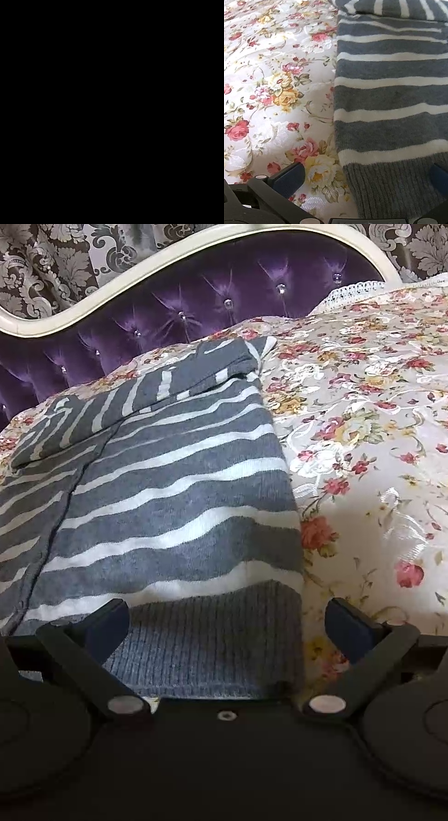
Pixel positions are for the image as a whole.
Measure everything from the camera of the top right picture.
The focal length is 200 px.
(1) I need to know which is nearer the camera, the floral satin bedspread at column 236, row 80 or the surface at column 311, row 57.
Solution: The floral satin bedspread at column 236, row 80
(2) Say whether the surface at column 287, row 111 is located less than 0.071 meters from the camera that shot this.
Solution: No
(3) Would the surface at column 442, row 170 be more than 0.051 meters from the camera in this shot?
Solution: Yes
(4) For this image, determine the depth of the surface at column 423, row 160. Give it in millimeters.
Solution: About 127 millimeters
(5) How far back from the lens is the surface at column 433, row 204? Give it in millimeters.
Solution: About 107 millimeters
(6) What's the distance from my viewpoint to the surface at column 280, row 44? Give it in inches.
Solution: About 9.1 inches
